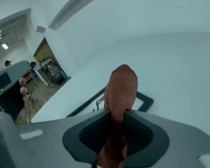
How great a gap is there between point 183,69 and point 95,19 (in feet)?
3.593

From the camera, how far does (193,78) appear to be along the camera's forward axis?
0.493 ft

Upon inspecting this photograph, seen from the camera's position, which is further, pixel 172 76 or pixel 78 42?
pixel 78 42

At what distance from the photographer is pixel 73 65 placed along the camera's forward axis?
193.3 centimetres

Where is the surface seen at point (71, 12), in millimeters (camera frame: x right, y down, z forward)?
(-571, -1065, 928)

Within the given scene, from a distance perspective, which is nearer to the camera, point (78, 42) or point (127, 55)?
point (127, 55)

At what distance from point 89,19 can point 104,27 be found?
264 mm

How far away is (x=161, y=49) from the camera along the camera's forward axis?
0.334 m

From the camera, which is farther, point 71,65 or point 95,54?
point 71,65

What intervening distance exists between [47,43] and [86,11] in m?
2.096

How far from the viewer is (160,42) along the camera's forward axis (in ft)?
1.295

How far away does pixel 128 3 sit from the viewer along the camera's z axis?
0.513m

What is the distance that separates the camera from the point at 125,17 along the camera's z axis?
63.9cm

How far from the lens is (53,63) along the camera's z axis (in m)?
2.349

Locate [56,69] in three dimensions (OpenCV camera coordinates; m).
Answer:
(-1.445, -0.389, 2.205)

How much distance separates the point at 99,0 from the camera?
0.620m

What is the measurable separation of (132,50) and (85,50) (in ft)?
3.660
